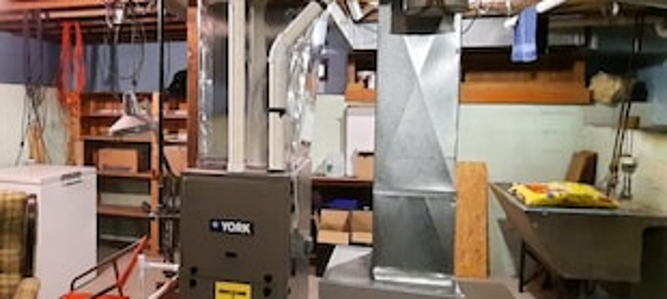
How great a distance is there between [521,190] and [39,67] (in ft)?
13.9

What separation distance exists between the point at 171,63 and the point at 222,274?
12.1ft

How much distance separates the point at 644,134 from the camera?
415cm

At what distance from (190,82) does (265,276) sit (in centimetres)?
107

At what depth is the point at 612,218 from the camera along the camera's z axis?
3.61 meters

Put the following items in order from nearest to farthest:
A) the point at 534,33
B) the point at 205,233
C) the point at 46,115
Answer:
the point at 205,233 < the point at 534,33 < the point at 46,115

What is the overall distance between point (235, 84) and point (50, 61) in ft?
12.9

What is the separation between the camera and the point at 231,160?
2.42 meters

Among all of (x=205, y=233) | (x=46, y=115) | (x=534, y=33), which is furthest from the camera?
(x=46, y=115)

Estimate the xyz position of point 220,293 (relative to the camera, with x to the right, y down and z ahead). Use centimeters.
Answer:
(-46, 59, 232)

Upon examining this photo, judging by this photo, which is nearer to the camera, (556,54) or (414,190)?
(414,190)

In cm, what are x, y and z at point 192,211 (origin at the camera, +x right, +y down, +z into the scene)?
(-58, 26, 231)

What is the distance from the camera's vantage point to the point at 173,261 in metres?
3.97

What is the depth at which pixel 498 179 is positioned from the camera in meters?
5.35

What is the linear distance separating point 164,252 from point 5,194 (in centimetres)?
180

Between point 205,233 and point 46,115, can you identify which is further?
point 46,115

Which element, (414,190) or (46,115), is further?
(46,115)

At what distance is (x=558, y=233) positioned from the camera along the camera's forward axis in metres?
3.66

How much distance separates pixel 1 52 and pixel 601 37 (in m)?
5.07

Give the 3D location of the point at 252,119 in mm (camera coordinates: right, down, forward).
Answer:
(-358, -130, 2502)

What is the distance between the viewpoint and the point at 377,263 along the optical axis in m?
2.45

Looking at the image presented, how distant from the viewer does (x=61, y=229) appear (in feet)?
12.5

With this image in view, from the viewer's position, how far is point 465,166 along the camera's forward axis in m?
5.29
